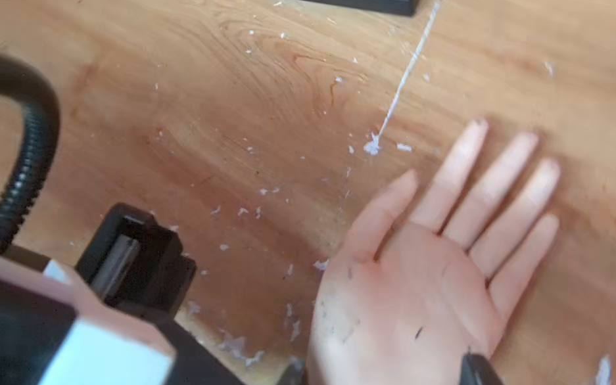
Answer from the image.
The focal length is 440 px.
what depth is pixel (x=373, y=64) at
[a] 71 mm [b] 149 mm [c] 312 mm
c

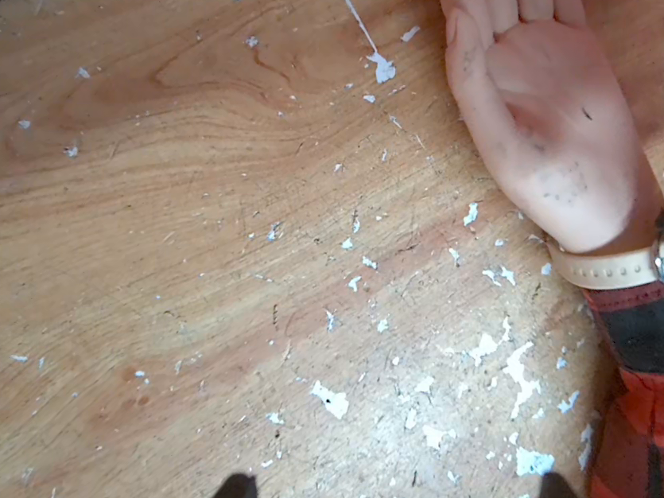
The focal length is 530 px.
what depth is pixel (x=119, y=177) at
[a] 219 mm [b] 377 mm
a

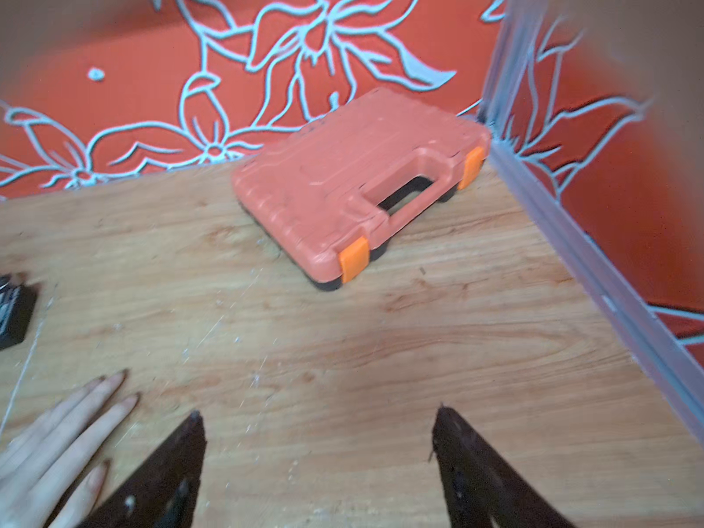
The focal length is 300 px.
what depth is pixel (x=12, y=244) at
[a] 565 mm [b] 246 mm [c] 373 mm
c

